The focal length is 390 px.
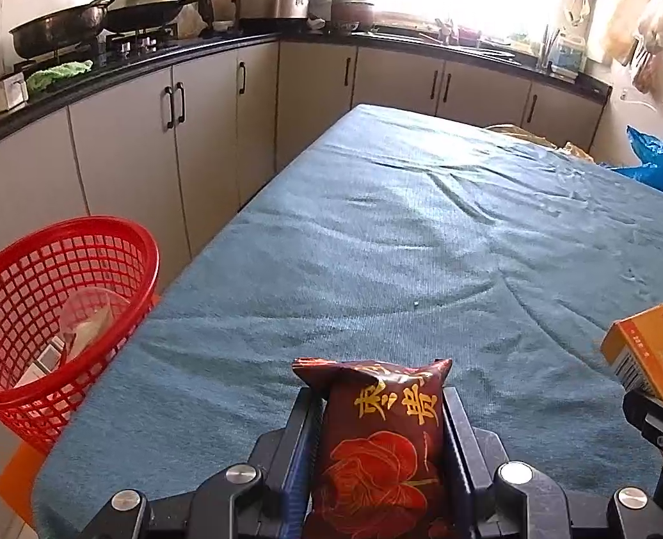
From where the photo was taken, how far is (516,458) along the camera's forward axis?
0.165m

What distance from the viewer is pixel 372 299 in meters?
0.255

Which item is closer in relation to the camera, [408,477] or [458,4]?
[408,477]

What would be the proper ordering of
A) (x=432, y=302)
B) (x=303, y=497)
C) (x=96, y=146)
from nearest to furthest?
1. (x=303, y=497)
2. (x=432, y=302)
3. (x=96, y=146)

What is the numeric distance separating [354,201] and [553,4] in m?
2.049

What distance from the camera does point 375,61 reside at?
4.905 feet

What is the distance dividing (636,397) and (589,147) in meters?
1.692

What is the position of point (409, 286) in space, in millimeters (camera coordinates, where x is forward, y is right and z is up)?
(268, 54, -12)

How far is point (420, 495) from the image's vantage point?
78 millimetres

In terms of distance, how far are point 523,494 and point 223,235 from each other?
277mm

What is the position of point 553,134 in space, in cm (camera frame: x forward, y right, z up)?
(141.2, 92.5, 59.9)

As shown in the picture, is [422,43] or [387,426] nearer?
[387,426]

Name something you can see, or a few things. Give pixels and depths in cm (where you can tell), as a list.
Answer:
- dark red snack packet [377, 459]: 8.4 cm
- red mesh basket [52, 312]
- blue-covered table [414, 254]: 30.0 cm
- blue bag [660, 168]: 70.0 cm

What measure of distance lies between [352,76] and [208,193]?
0.786 metres

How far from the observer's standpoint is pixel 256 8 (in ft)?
4.762

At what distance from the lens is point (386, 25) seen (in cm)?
184.2

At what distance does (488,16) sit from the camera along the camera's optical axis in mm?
1668

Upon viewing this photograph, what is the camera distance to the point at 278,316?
9.30 inches
